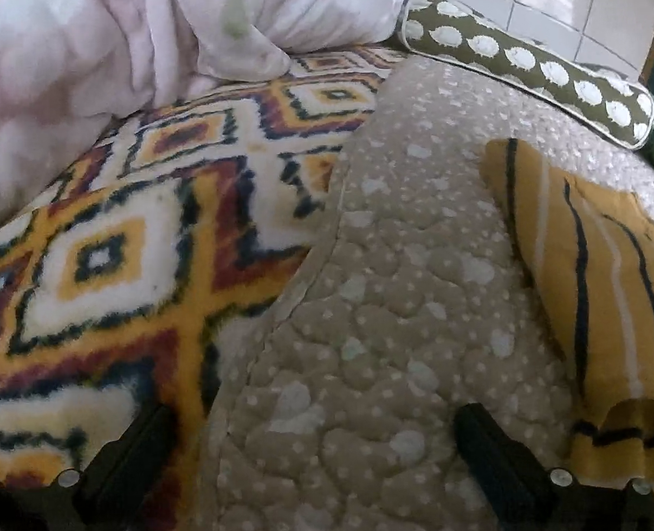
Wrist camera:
How much distance separates the camera from the patterned fleece blanket at (102, 271) (centimeters)? Digits only.
12.6
Range to the point at (69, 159) (centimeters)? Digits only.
18.0
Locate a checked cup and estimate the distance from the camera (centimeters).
no checked cup visible
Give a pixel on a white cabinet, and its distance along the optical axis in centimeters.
not found
